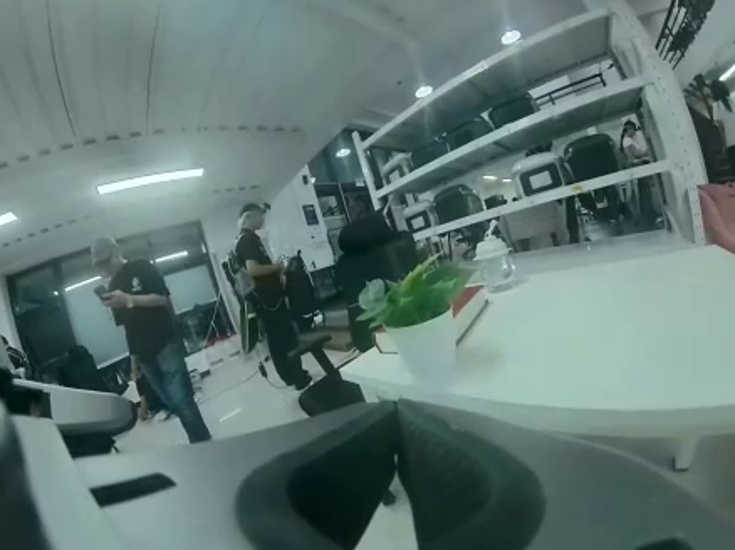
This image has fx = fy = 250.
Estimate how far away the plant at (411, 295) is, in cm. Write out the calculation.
Real size ≈ 17.1 cm
Opposite edges: (363, 315), (470, 272)
Size in pixels = sqrt((470 - 363)^2 + (315 - 272)^2) = 115 px
Distance = focal length * real size / size in pixels = 250 * 17.1 / 115 = 37.2 cm
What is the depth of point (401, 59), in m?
2.003
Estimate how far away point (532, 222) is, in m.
2.804
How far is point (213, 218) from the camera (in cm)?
372.9
